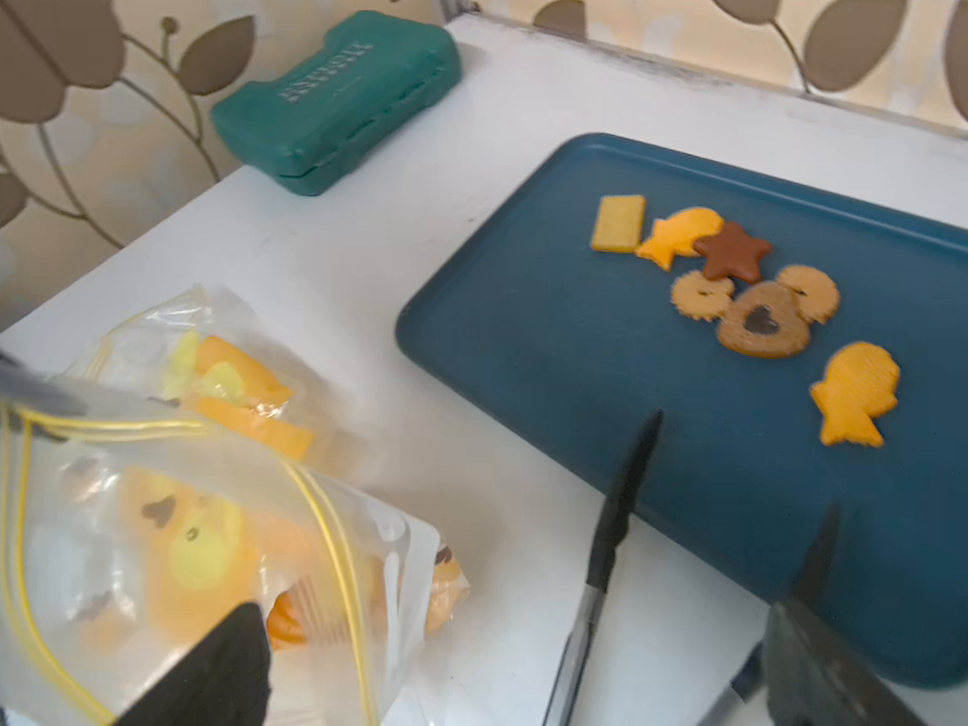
- After a 0.1 m push forward along its pointing axis, is the end effector still shy of the orange cookie at pixel <808, 281>? True or false?
= true
- After a 0.6 m push forward along its pointing axis, is the end effector still shy of the blue tray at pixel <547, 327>? True or false?
= false
- Where does the blue tray sit, left or right, with respect to the gripper?
= right
- Does the end effector need a leftward or rightward shift to align with the orange cookie at pixel <808, 281>?
= right
